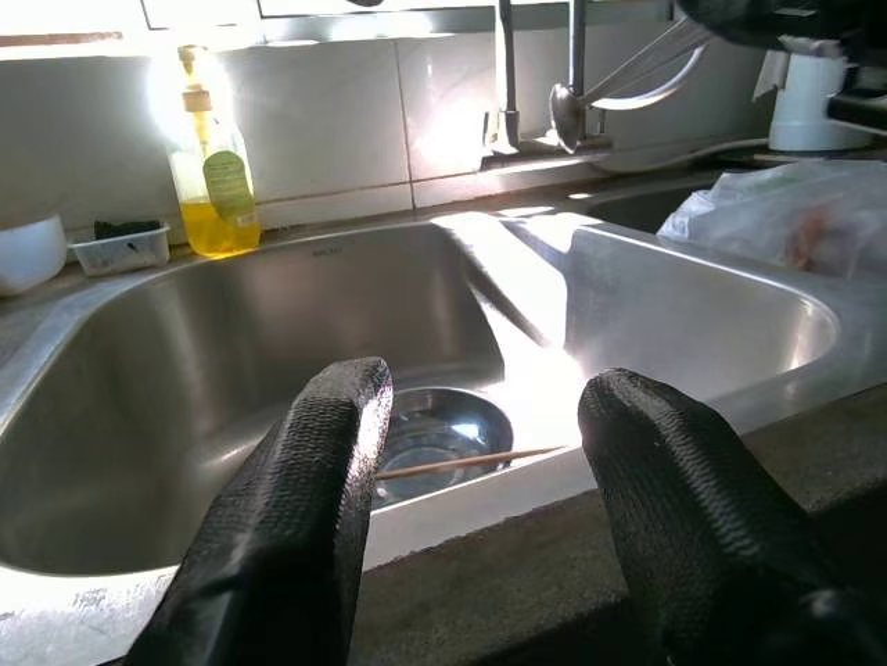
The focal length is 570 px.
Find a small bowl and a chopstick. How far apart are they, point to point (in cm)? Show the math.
Small bowl: at (32, 249), depth ≈ 47.9 cm
Chopstick: at (501, 457), depth ≈ 45.6 cm
Gap across the image ≈ 43.3 cm
Depth gap = 47.9 − 45.6 = 2.3 cm
Straight-line distance = √(gap across the image² + depth gap²) = √(43.3² + 2.3²) = 43.4 cm
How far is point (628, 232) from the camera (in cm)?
50.8
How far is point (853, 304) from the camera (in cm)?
31.5
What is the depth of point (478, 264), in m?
0.616
